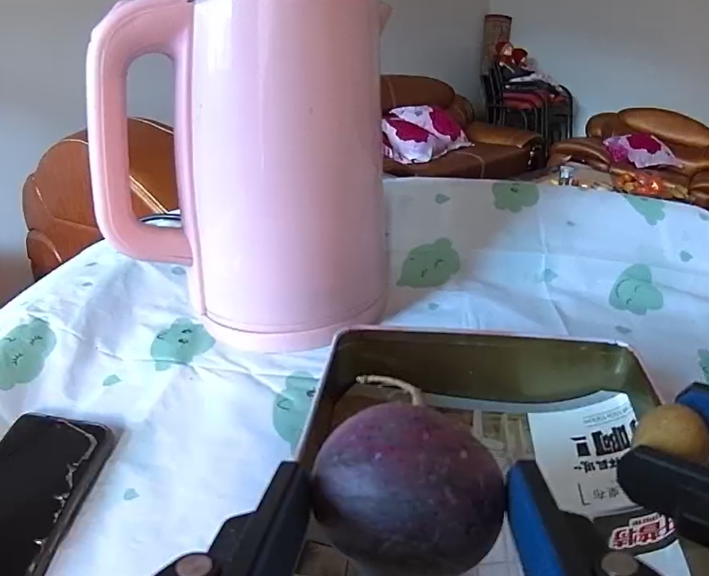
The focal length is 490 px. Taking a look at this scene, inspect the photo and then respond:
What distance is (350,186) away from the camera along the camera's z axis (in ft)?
0.95

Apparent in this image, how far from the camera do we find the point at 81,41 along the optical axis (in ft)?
5.90

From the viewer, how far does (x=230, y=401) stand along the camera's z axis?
0.26 m

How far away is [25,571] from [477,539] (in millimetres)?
183

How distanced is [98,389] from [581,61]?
14.984ft

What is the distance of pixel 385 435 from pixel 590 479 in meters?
0.14

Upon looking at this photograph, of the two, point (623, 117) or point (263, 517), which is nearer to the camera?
point (263, 517)

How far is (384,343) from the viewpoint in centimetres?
23.9

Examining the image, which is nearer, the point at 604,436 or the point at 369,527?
the point at 369,527

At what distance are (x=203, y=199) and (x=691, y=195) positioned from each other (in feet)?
11.01

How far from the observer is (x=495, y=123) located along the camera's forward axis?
388.7 centimetres

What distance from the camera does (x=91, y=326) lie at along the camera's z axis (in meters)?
0.31

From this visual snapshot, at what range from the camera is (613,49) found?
136.37 inches

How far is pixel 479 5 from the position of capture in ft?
12.83

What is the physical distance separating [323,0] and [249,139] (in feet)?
0.29

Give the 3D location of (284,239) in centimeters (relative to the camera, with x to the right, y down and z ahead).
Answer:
(-4.1, -2.9, 28.3)

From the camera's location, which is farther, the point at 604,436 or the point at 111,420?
the point at 111,420

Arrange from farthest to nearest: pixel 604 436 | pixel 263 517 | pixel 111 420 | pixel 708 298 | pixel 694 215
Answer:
1. pixel 694 215
2. pixel 708 298
3. pixel 111 420
4. pixel 604 436
5. pixel 263 517

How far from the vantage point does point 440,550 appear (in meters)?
0.10

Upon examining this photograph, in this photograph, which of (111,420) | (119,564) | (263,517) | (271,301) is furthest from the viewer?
(271,301)

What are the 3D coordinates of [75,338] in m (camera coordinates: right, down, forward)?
(-0.192, 0.029, 0.293)

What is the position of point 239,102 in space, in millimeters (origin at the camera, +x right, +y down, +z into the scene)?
(-64, -102, 249)

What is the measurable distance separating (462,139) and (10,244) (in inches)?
106.34
